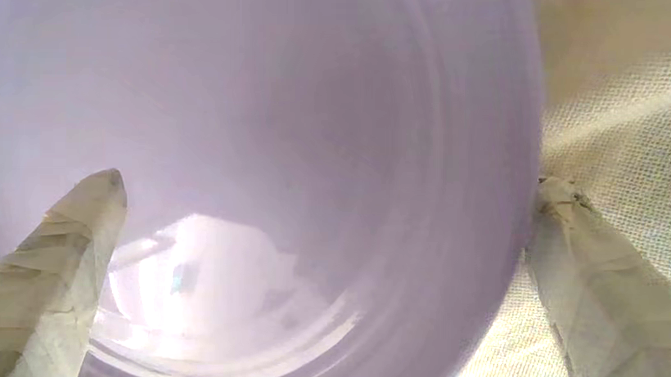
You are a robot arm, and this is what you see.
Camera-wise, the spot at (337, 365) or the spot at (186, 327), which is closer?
the spot at (337, 365)

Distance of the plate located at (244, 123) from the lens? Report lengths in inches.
approx. 5.5 in

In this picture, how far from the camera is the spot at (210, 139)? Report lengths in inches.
approx. 5.6 in

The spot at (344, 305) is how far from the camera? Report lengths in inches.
approx. 5.3 in

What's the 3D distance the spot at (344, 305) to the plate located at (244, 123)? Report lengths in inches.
approx. 2.1 in

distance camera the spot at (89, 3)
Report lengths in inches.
approx. 5.8 in

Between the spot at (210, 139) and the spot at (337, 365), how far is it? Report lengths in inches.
approx. 2.7 in

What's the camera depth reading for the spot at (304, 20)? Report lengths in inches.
approx. 5.1 in

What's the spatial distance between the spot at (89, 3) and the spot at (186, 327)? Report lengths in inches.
approx. 3.9 in

